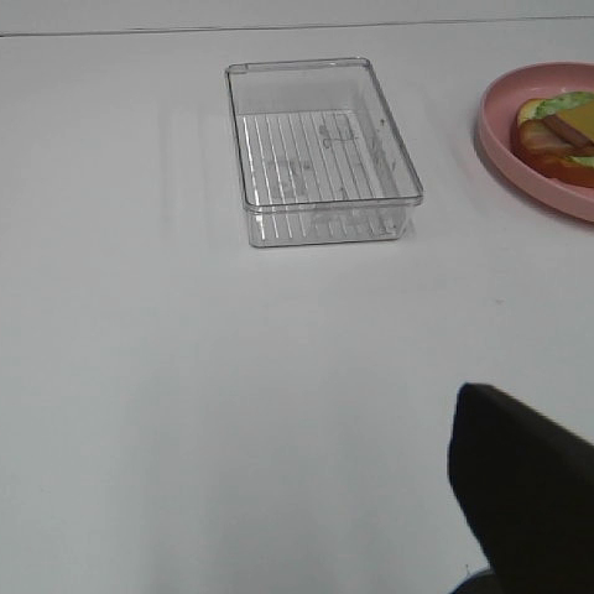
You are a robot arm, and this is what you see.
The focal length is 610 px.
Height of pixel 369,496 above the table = 0 millimeters
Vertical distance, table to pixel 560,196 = 22 millimeters
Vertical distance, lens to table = 356 millimeters
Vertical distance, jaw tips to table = 243 millimeters
